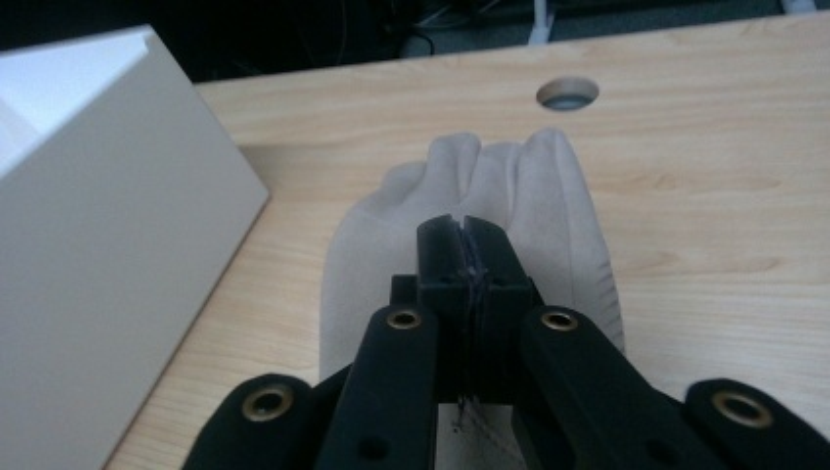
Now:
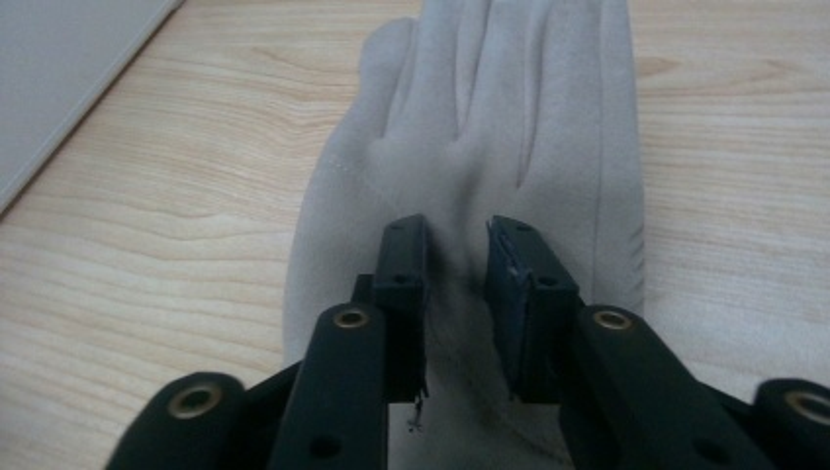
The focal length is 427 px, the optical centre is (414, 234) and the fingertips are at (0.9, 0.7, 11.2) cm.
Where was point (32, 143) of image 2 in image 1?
[184, 316]
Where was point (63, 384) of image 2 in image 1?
out of view
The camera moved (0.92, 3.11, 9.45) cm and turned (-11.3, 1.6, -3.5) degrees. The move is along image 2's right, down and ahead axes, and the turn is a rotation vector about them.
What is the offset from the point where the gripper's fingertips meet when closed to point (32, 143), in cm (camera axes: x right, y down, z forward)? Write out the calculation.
Same point in image 1: (184, 316)
Lens distortion: small
Corrected for the turn = (184, 316) rotated by (11.3, -1.6, 3.5) degrees = (170, 217)
Disparity in x = 170 - 32 = 138 px
Pixels from centre = 170 - 414 = -244 px
Depth = (focal length * move right - pixels from centre * move ahead) / disparity = (427 * 0.92 - (-244) * 9.45) / 138 = (392.84 - (-2305.8)) / 138 = 2698.64 / 138 = 19.6 cm
Right of the camera ~ -17.7 cm
Down from the camera ~ -4.2 cm
From the fingertips = (right, down, depth) - fingertips = (-17.7, -4.2, 19.6) - (0.9, 0.7, 11.2) = (-18.6, -4.9, 8.4) cm
Is that point where the fingertips would close? no
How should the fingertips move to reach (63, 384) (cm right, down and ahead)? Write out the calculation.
Same point in image 1: out of view, so can't triangulate
Estimated depth ~ 14.2 cm
Right of the camera ~ -11.8 cm
Down from the camera ~ 5.1 cm
From the fingertips = (right, down, depth) - fingertips = (-11.8, 5.1, 14.2) - (0.9, 0.7, 11.2) = (-12.7, 4.4, 3.0) cm
Is that point where the fingertips would close? no
